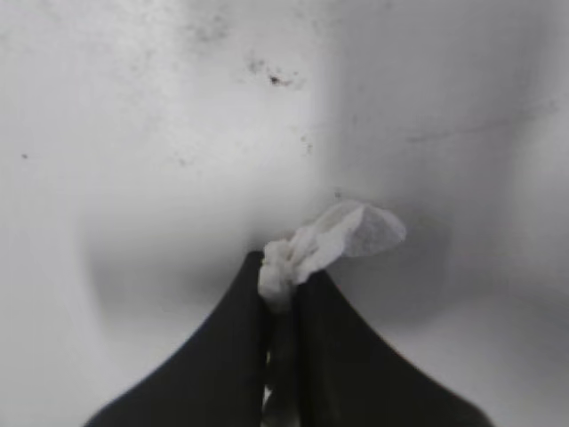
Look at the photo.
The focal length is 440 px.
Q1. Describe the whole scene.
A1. Two dark gripper fingers reach in from the bottom and pinch a crumpled piece of thin white material. Behind them is a pale, blurry surface with soft grey shadows and some dark marks.

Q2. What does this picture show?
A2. A dark gripper is holding a scrunched-up bit of white, tissue-like material in front of a whitish surface.

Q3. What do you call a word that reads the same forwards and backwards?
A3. A palindrome.

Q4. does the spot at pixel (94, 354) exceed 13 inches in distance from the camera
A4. No.

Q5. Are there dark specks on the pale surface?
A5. Yes, a few.

